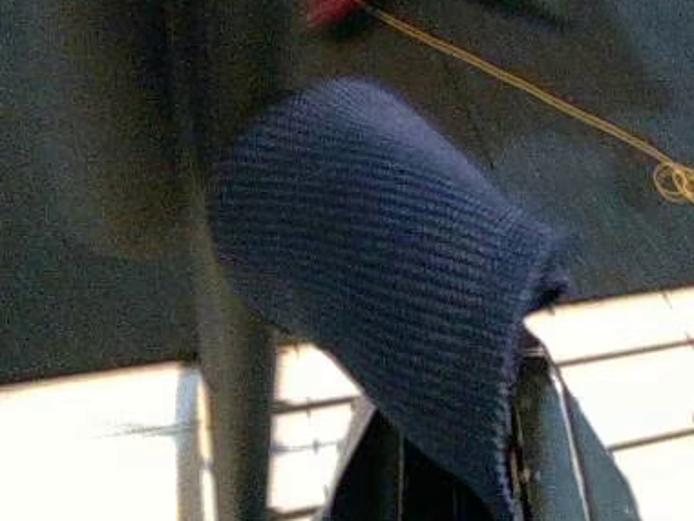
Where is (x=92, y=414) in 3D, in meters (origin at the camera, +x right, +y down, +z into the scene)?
(-0.294, 0.177, 0.908)

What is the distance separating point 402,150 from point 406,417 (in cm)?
2.7

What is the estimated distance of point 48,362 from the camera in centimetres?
93.7

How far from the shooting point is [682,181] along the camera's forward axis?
1.219 meters

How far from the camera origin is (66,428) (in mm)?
894

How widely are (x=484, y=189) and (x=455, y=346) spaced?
0.061 ft

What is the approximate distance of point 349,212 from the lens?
0.075 meters

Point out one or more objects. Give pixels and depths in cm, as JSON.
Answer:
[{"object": "navy garment", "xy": [382, 251], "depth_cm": 7.2}]

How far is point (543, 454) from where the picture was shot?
75 mm

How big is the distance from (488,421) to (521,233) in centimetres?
1.8

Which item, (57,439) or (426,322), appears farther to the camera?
(57,439)

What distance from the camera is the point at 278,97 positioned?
8.7cm

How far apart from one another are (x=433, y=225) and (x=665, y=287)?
3.647 feet

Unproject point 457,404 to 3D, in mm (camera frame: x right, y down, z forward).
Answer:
(10, 13, 67)

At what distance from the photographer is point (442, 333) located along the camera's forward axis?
6.8 cm

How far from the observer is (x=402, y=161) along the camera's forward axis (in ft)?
0.252

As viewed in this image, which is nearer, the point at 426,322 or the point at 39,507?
the point at 426,322
